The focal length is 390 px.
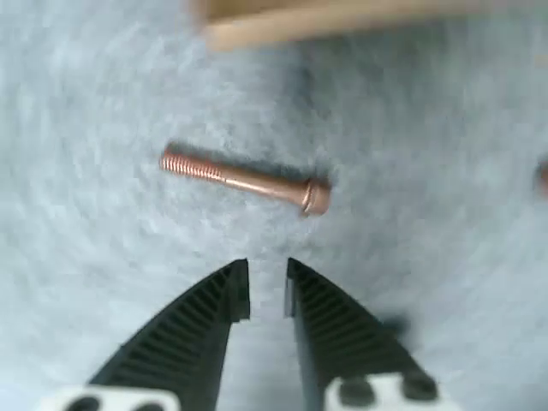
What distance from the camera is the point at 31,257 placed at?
19.4cm

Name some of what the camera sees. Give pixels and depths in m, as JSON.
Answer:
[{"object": "copper-coloured threaded metal bolt", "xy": [244, 180], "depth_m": 0.176}]

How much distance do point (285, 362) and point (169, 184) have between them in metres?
0.125

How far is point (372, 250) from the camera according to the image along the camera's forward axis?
0.642ft

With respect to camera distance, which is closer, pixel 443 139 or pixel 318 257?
pixel 443 139

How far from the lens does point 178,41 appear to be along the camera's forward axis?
0.506ft

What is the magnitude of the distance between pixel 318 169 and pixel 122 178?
90 millimetres

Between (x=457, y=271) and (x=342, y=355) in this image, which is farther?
(x=457, y=271)

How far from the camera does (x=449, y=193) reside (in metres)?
0.183

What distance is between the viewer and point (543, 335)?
0.728ft

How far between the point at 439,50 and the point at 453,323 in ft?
0.477

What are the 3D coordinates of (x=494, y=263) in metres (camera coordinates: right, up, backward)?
(0.115, -0.030, -0.201)

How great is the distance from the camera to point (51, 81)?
6.27 inches

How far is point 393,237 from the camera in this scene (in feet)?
0.633

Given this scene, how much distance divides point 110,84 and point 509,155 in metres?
0.177

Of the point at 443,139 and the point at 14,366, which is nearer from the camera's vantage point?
the point at 443,139

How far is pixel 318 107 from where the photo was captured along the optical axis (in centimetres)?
16.6

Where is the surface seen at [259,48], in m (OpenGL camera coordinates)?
(-0.006, 0.063, -0.155)
